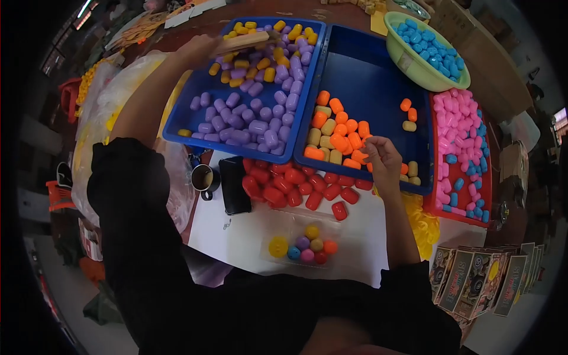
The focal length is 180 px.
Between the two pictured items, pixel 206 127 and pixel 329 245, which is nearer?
pixel 329 245

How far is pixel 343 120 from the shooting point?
443 mm

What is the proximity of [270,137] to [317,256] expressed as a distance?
29.2cm

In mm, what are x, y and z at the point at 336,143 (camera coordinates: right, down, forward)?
(95, -78, 417)

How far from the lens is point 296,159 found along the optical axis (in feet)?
1.272

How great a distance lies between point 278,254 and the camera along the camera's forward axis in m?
0.366

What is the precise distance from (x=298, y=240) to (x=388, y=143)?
276 mm

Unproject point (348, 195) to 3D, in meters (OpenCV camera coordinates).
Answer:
(0.127, 0.047, 0.431)

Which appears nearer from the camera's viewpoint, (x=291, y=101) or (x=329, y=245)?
(x=329, y=245)

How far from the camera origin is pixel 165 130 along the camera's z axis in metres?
0.410

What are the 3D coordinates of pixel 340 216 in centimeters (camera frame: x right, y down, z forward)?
(10.6, 9.4, 42.1)

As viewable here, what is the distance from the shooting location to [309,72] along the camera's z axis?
0.438m

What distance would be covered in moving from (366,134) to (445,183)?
0.311m

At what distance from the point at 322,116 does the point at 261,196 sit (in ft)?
0.828

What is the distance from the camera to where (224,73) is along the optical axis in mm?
486

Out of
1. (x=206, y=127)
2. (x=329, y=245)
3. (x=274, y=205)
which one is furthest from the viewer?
(x=206, y=127)

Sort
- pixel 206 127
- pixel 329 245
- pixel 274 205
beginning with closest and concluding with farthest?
pixel 329 245, pixel 274 205, pixel 206 127

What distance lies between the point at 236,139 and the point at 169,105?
248 millimetres

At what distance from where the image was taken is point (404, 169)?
443mm

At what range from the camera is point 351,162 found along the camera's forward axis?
438 mm

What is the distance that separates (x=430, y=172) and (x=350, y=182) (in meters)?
0.226

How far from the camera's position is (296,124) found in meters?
0.405
